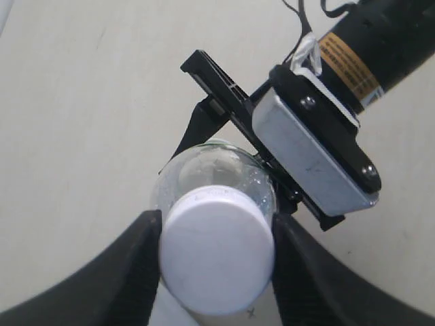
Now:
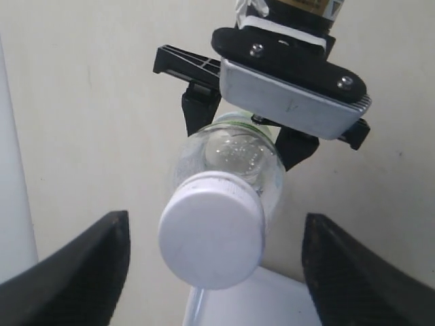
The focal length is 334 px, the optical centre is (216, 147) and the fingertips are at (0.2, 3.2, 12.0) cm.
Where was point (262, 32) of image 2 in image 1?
[314, 89]
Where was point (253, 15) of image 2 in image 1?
[308, 69]
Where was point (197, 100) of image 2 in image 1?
[208, 114]
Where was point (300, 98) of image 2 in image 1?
[326, 164]
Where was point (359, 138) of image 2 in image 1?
[331, 222]
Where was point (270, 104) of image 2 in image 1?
[295, 156]
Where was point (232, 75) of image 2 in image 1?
[276, 112]
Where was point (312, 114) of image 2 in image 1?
[328, 184]
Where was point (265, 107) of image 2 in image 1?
[288, 156]
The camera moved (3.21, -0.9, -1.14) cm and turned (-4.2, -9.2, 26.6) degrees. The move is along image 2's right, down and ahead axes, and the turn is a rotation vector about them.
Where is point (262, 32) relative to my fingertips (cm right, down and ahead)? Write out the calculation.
In image 1: (314, 89)
Lens distortion: small
With the camera's turn undone = (314, 89) rotated by (4.2, 9.2, -26.6) degrees = (330, 6)
Disparity in x = 330 − 262 = 68 px
Pixels from centre = 330 − 216 = 114 px
Depth = (focal length × move right − pixels from centre × move ahead) / disparity = (334 × 3.21 − 114 × (-1.14)) / 68 = (1072.14 − (-129.96)) / 68 = 1202.1 / 68 = 17.7 cm
Right of the camera = (x − centre x) × depth / focal length = (262 − 216) × 17.7 / 334 = 2.4 cm
Down from the camera = (y − centre y) × depth / focal length = (32 − 147) × 17.7 / 334 = -6.1 cm
From the fingertips = (right, down, depth) − fingertips = (2.4, -6.1, 17.7) − (0.2, 3.2, 12.0) = (2.2, -9.3, 5.7) cm
Is that point where the fingertips would close? no
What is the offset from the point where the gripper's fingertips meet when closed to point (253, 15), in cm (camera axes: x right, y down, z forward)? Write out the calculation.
In image 1: (308, 69)
Lens distortion: small
With the camera's turn undone = (308, 69) rotated by (4.2, 9.2, -26.6) degrees = (315, -10)
Disparity in x = 315 − 253 = 62 px
Pixels from centre = 315 − 216 = 99 px
Depth = (focal length × move right − pixels from centre × move ahead) / disparity = (334 × 3.21 − 99 × (-1.14)) / 62 = (1072.14 − (-112.86)) / 62 = 1185 / 62 = 19.1 cm
Right of the camera = (x − centre x) × depth / focal length = (253 − 216) × 19.1 / 334 = 2.1 cm
Down from the camera = (y − centre y) × depth / focal length = (15 − 147) × 19.1 / 334 = -7.5 cm
From the fingertips = (right, down, depth) − fingertips = (2.1, -7.5, 19.1) − (0.2, 3.2, 12.0) = (1.9, -10.7, 7.1) cm
Is that point where the fingertips would close? no
